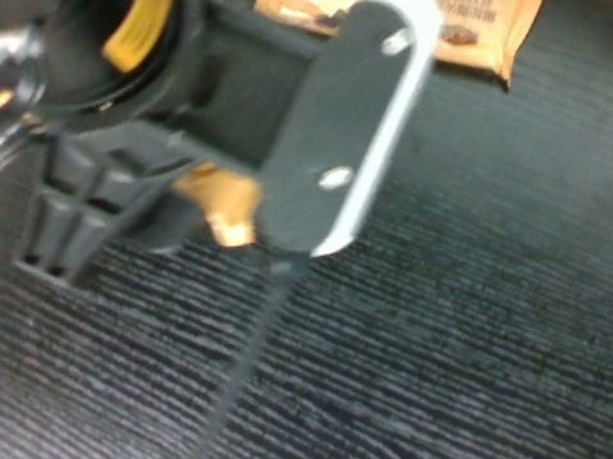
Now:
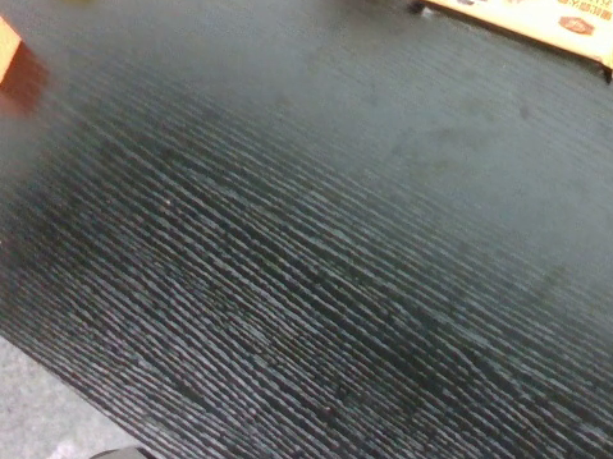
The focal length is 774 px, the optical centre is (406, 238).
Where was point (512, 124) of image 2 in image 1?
[404, 162]
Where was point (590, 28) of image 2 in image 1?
[473, 36]
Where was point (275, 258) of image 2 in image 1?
[161, 370]
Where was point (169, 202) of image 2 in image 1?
[32, 322]
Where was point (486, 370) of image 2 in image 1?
out of view
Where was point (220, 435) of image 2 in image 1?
out of view
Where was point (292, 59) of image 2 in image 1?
hidden
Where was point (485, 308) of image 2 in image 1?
[404, 388]
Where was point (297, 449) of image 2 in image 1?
out of view
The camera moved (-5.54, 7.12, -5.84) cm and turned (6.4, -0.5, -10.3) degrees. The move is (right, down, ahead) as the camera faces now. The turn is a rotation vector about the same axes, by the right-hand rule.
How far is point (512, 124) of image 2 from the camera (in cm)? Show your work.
Same point in image 1: (404, 162)
Lens distortion: small
Without the rotation = (404, 162) rotated by (-6.4, 0.5, 10.3) degrees = (417, 250)
Shift in y = 250 - 124 = 126 px
Pixels from centre = 250 - 238 = 12 px
Depth = (focal length * move down - pixels from centre * move ahead) / shift = (774 * 7.12 - 12 * (-5.84)) / 126 = (5510.88 - (-70.08)) / 126 = 5580.96 / 126 = 44.3 cm
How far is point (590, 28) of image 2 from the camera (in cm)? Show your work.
Same point in image 1: (473, 36)
Lens distortion: small
Without the rotation = (473, 36) rotated by (-6.4, 0.5, 10.3) degrees = (505, 141)
Shift in y = 141 - 28 = 113 px
Pixels from centre = 141 - 238 = -97 px
Depth = (focal length * move down - pixels from centre * move ahead) / shift = (774 * 7.12 - (-97) * (-5.84)) / 113 = (5510.88 - 566.48) / 113 = 4944.4 / 113 = 43.8 cm
